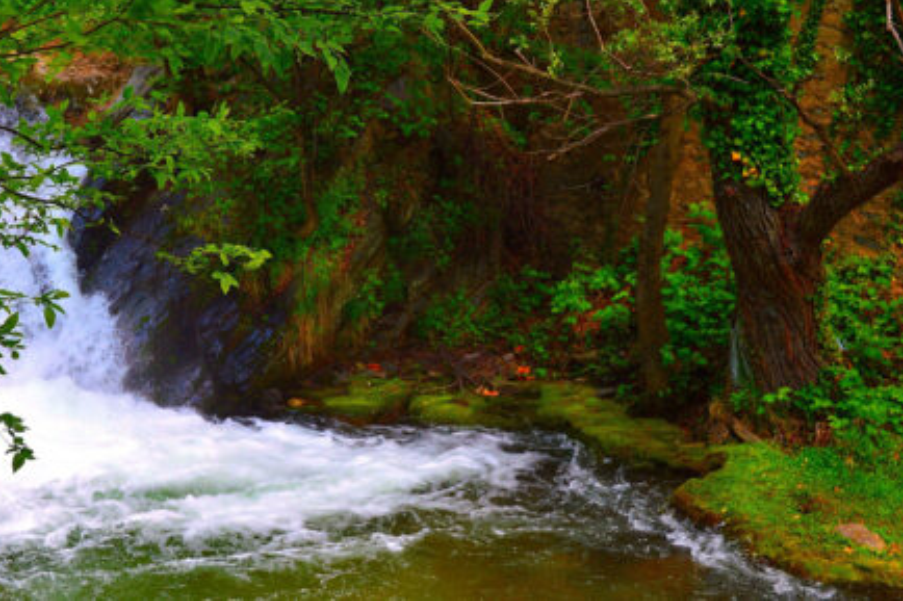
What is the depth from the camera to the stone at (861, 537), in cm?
591.4
